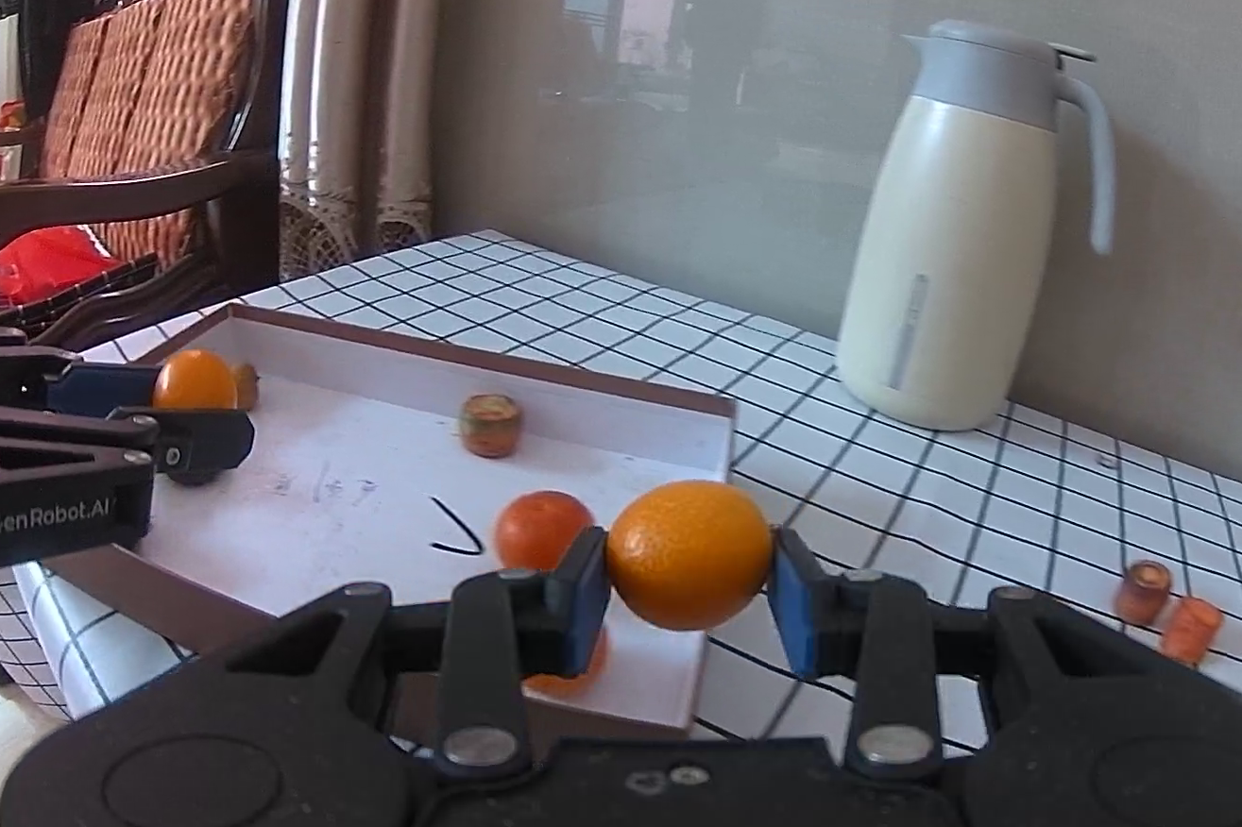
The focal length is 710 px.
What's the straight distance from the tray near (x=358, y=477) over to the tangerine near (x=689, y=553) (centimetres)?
about 26.6 cm
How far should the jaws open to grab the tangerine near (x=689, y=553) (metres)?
about 0.032 m
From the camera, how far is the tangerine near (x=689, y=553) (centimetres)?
about 13.0 cm
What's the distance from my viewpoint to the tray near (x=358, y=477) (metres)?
about 0.332 m
